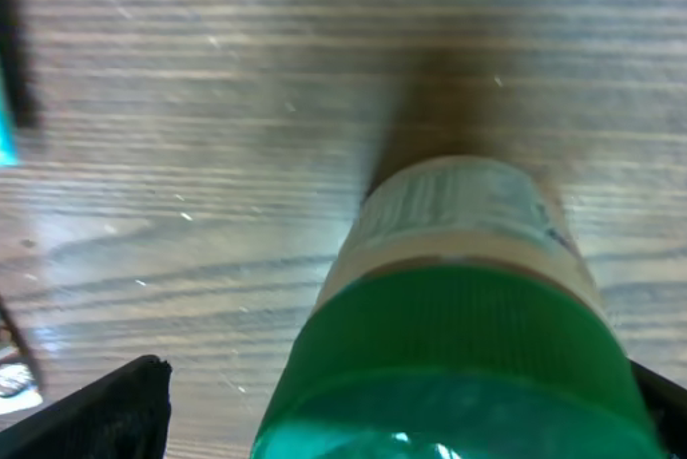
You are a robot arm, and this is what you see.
Query: Tell me the horizontal and vertical moves to align the end effector with the green lid at <463, 364>. Roughly is fine.
Result: 1 centimeter right and 3 centimeters up
